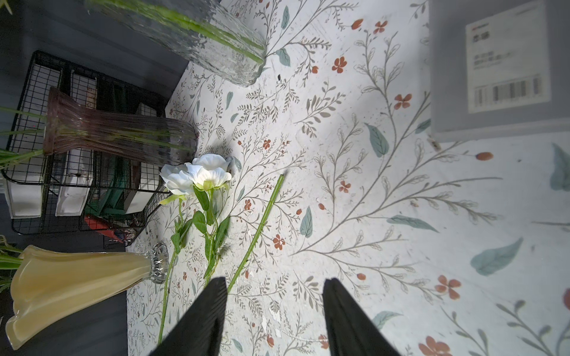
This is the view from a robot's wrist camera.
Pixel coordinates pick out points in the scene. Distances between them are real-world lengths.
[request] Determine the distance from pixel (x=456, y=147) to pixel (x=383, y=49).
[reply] Roughly 105 millimetres
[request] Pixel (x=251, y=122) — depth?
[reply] Roughly 314 millimetres
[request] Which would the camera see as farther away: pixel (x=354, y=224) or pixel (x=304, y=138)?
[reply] Pixel (x=304, y=138)
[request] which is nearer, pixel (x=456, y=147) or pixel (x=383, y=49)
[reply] Pixel (x=456, y=147)
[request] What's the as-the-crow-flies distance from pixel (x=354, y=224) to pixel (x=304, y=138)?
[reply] Roughly 107 millimetres
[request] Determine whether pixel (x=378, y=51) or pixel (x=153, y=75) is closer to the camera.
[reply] Pixel (x=378, y=51)
